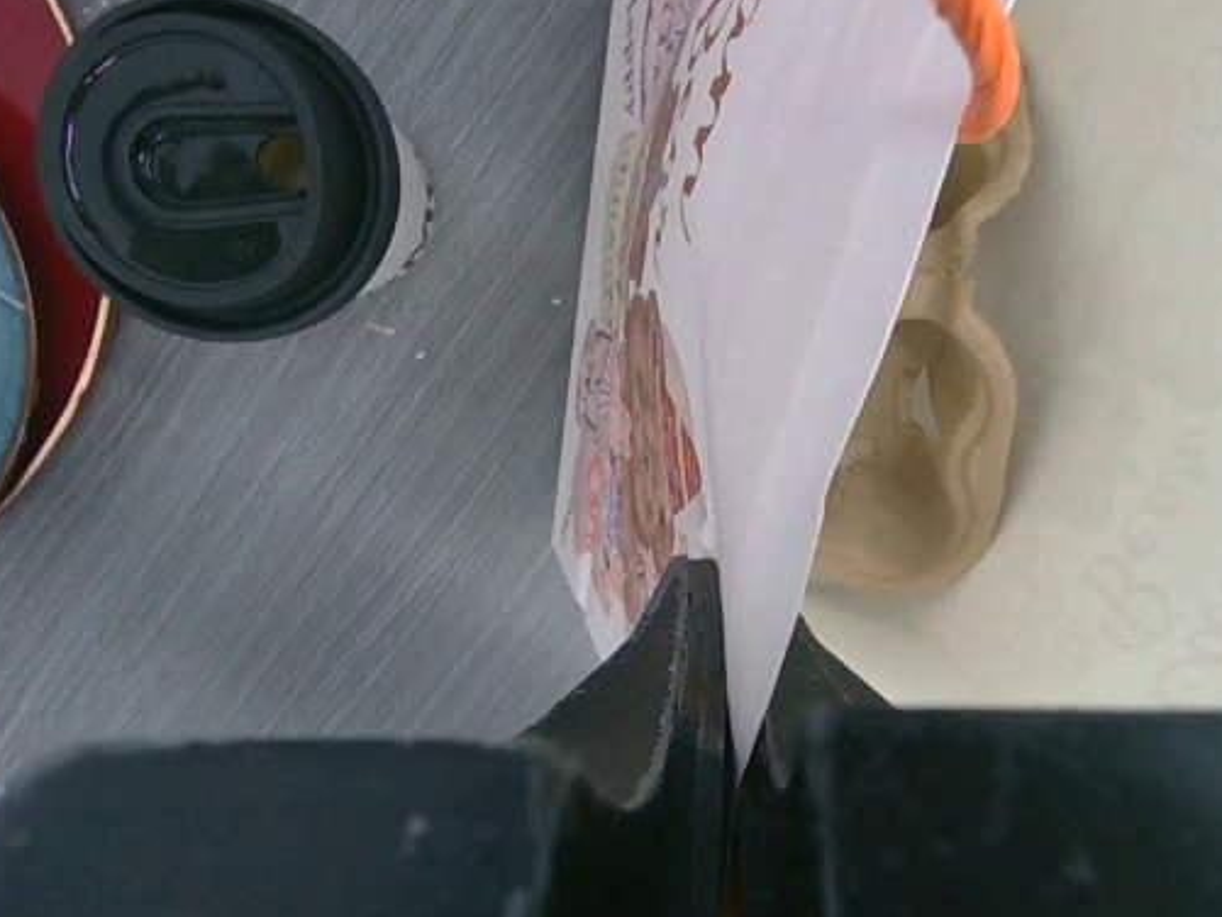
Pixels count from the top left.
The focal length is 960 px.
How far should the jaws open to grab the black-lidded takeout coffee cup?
To grasp the black-lidded takeout coffee cup, the gripper must open about 8.6 centimetres.
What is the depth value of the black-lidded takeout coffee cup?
The range from the camera to the black-lidded takeout coffee cup is 23.6 centimetres.
